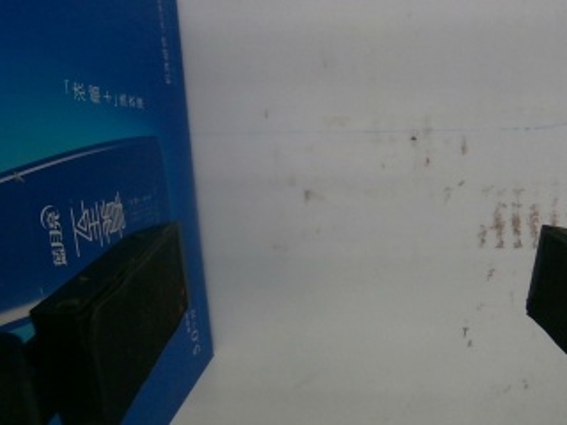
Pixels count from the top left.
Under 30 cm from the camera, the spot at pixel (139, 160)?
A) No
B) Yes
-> B)
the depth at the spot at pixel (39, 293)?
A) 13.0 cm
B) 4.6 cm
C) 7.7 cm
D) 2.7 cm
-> A)
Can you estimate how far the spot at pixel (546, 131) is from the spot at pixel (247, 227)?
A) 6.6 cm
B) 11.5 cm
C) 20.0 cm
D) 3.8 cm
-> C)
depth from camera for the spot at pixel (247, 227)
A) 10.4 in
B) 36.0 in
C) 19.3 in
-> A)
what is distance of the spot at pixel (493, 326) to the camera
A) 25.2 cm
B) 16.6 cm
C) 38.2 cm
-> A)
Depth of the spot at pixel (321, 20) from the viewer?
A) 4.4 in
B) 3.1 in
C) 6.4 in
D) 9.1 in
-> D)
